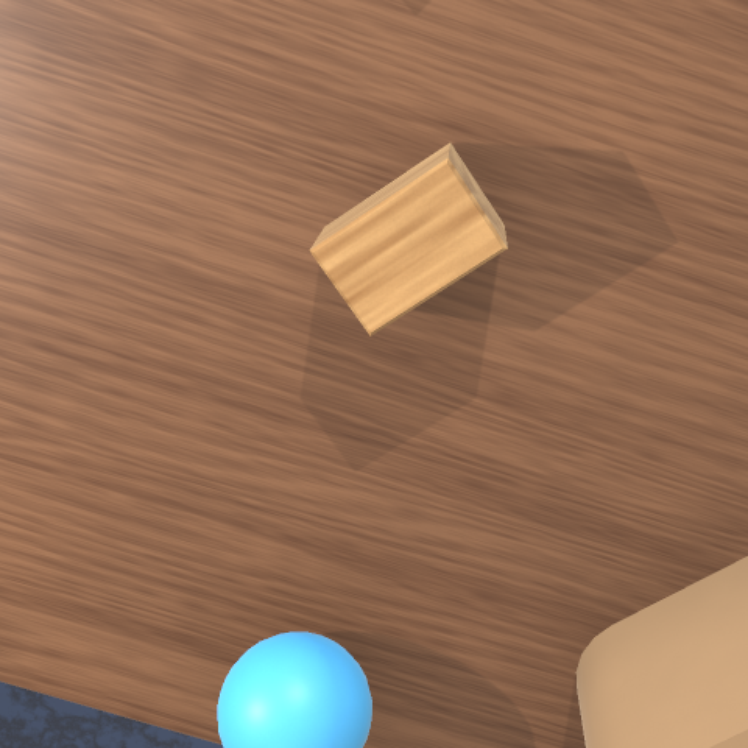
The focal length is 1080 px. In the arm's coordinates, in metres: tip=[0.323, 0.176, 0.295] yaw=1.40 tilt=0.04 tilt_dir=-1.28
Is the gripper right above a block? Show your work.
Block: pixel (410, 240)
Going straight down, the gripper lands at: (428, 226)
Offset right in the image ≈ -0.005 m
Offset up in the image ≈ -0.004 m
Image right, in the arm's axes = (cos(yaw), sin(yaw)) = (cos(1.40), sin(1.40)) = (0.170, 0.985)
Image up, in the arm's axes = (-sin(yaw), cos(yaw)) = (-0.985, 0.170)
Move = offset right × image right + offset up × image up = -0.005 × (0.170, 0.985) + (-0.004) × (-0.985, 0.170) = (0.003, -0.006) m
Goal = tip + move = (0.323, 0.176) + (0.003, -0.006) = (0.326, 0.170) m
Length of the move = √(0.003² + (-0.006)²) = 0.007 m
Lined up (within 0.02 m)? 0.007 < 0.02, so yes
